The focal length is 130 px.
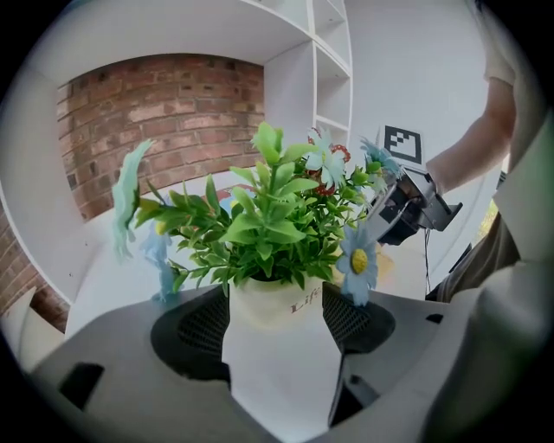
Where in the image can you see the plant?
(259, 216)

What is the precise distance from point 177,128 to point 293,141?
40.6 centimetres

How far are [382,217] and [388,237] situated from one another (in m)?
0.067

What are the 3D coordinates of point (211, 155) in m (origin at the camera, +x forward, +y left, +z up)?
(0.448, 0.259, 0.255)

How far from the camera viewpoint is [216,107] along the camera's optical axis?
37.4 centimetres

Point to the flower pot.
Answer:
(270, 298)

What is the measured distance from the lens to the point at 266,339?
0.370ft

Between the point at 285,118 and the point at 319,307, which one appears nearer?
the point at 319,307

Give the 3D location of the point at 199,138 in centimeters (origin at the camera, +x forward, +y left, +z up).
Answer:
(39.0, 28.7, 30.2)

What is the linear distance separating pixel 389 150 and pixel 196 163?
55.1 centimetres

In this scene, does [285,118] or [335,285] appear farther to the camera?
[285,118]

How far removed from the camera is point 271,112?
40.4 centimetres

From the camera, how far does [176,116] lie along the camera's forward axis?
301 mm

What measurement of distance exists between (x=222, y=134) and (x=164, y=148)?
22.5cm

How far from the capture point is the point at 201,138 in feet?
1.291

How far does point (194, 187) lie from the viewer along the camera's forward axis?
1.236ft

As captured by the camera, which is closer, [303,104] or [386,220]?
[386,220]

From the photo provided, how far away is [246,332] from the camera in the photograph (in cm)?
11.8

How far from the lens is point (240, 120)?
0.457 metres
